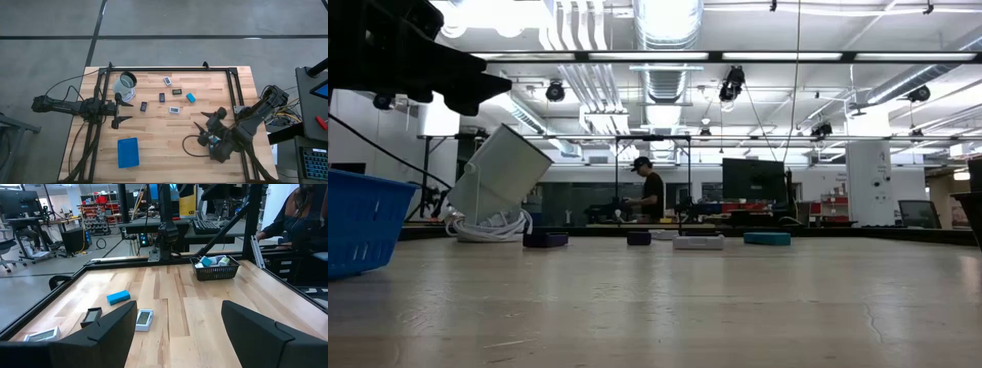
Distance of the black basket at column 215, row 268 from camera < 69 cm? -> Yes.
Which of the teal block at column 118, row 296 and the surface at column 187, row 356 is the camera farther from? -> The teal block at column 118, row 296.
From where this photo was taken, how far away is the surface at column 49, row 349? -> 3.6 cm.
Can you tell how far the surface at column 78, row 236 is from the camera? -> 391.5 cm.
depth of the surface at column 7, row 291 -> 261.4 cm.
